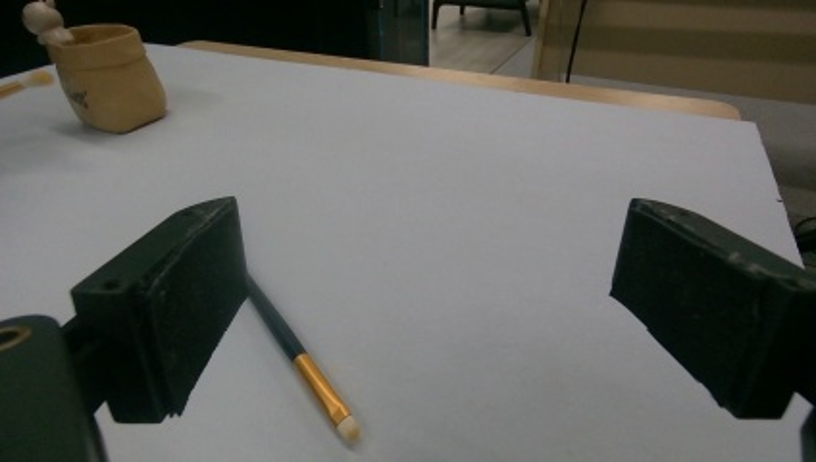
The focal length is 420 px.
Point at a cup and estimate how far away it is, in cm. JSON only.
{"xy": [106, 77], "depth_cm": 35.0}
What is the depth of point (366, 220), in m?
0.261
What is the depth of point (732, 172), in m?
0.285
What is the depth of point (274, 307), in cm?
20.8
